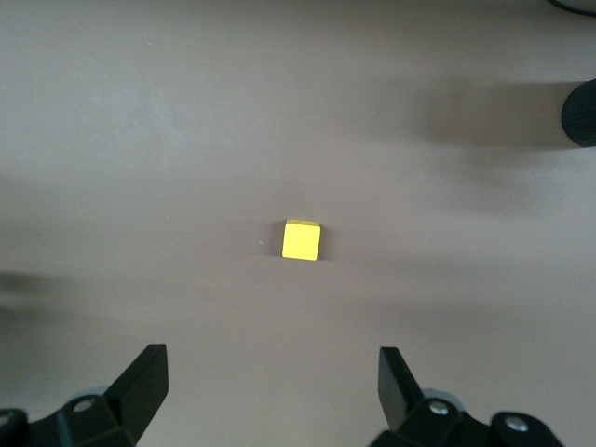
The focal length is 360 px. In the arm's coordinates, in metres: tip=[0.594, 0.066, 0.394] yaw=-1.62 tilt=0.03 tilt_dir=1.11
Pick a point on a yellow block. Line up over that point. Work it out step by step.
Yellow block: pixel (303, 233)
Going straight down, the gripper lands at: (296, 241)
Error right in the picture ≈ 0.009 m
Error up in the picture ≈ 0.011 m
Picture right, in the arm's axes = (cos(yaw), sin(yaw)) = (cos(-1.62), sin(-1.62)) = (-0.049, -0.999)
Picture up, in the arm's axes = (-sin(yaw), cos(yaw)) = (0.999, -0.049)
Move = error right × picture right + error up × picture up = 0.009 × (-0.049, -0.999) + 0.011 × (0.999, -0.049) = (0.011, -0.010) m
Target = tip + move = (0.594, 0.066) + (0.011, -0.010) = (0.605, 0.056) m
Distance to move = √(0.011² + (-0.010)²) = 0.015 m
Lined up before moving (within 0.02 m)? 0.015 < 0.02, so yes
